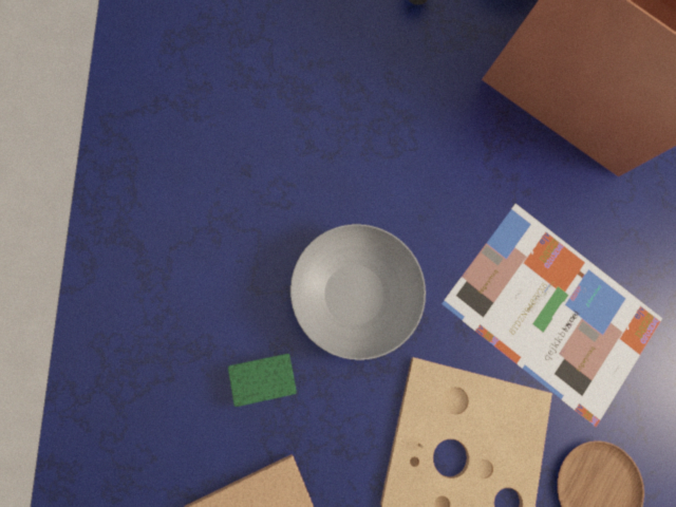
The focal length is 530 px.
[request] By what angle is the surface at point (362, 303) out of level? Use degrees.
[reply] Approximately 0 degrees
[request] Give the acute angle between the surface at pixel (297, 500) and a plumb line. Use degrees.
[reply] Approximately 90 degrees
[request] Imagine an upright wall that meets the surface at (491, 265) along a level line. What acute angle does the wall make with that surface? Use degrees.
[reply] Approximately 90 degrees
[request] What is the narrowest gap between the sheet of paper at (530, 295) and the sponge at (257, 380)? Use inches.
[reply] Approximately 9.7 in
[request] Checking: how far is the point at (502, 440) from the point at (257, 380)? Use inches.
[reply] Approximately 14.5 in
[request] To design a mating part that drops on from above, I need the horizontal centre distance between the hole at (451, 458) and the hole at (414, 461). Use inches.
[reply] Approximately 2.1 in
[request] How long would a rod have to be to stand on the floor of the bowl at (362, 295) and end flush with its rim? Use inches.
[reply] Approximately 1.8 in
